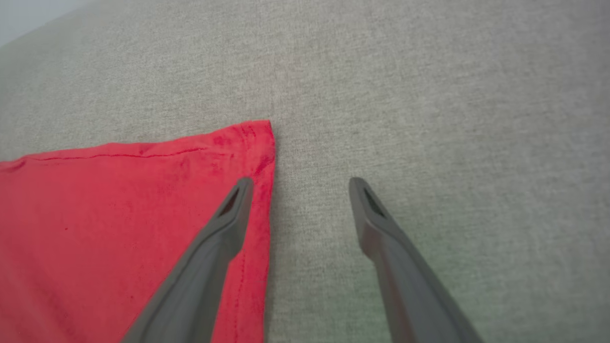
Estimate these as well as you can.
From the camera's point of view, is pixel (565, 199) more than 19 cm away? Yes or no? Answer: no
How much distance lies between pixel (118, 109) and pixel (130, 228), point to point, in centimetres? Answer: I'd say 9.7 cm.
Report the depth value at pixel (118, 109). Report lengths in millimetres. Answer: Estimated at 175 mm.
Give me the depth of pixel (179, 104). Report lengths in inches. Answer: The depth is 6.4 in.
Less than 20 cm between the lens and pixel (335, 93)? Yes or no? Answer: yes
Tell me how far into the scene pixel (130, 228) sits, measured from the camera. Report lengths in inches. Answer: That's 5.3 in.
